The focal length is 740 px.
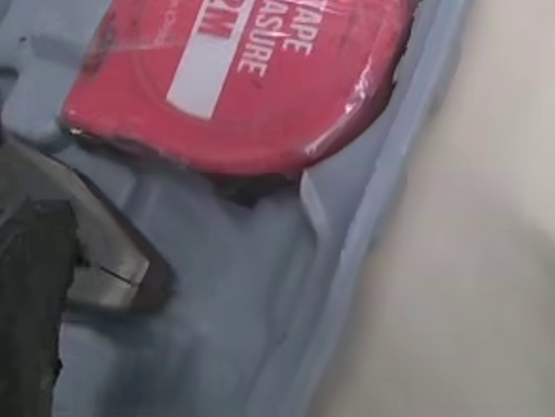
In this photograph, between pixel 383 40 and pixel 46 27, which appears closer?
pixel 383 40

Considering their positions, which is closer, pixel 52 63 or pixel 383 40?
pixel 383 40

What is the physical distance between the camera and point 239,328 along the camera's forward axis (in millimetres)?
132

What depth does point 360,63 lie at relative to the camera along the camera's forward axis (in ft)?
0.41

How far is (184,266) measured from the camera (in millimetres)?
139

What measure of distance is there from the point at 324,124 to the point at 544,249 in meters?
0.04

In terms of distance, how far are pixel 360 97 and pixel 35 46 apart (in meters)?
0.08

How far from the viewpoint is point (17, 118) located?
0.15m

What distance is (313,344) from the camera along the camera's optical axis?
0.404ft

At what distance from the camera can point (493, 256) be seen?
131 millimetres

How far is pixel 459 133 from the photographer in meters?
0.14

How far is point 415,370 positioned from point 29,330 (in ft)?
0.24

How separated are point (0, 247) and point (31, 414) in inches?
0.71

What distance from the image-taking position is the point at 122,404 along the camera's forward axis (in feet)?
0.43

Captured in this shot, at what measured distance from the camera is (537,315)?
12.6cm

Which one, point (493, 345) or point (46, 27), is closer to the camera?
point (493, 345)

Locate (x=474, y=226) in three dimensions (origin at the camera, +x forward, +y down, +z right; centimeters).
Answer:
(13.4, 0.3, 3.5)

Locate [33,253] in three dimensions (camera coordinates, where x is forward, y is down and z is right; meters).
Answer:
(0.084, 0.005, -0.027)

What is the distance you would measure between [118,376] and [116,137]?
4.3 cm

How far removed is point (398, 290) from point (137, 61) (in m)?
0.06

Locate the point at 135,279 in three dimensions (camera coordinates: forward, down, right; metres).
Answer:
(0.126, 0.012, -0.024)
